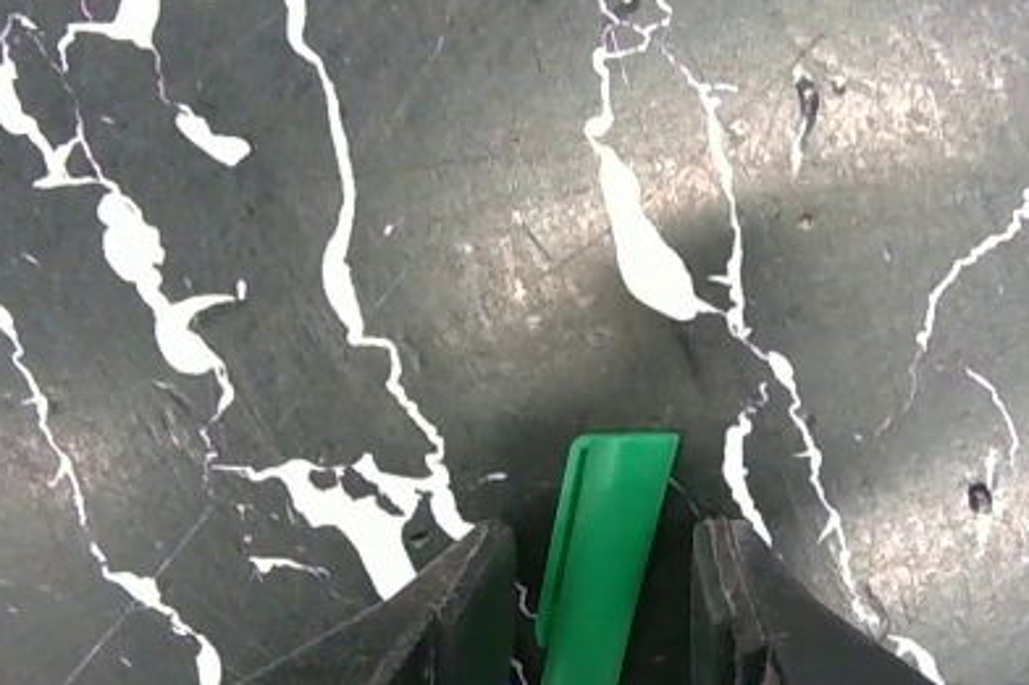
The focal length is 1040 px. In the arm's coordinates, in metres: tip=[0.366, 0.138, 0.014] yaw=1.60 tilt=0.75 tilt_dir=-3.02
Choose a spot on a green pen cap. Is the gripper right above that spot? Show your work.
Green pen cap: pixel (618, 468)
Spot straight below the gripper: (601, 540)
Error right in the picture ≈ 0.003 m
Error up in the picture ≈ 0.011 m
Picture right, in the arm's axes = (cos(yaw), sin(yaw)) = (cos(1.60), sin(1.60)) = (-0.029, 1.000)
Picture up, in the arm's axes = (-sin(yaw), cos(yaw)) = (-1.000, -0.029)
Move = error right × picture right + error up × picture up = 0.003 × (-0.029, 1.000) + 0.011 × (-1.000, -0.029) = (-0.011, 0.003) m
New position = tip + move = (0.366, 0.138) + (-0.011, 0.003) = (0.355, 0.141) m
Distance to move = √((-0.011)² + 0.003²) = 0.011 m
Lined up (within 0.02 m)? 0.011 < 0.02, so yes
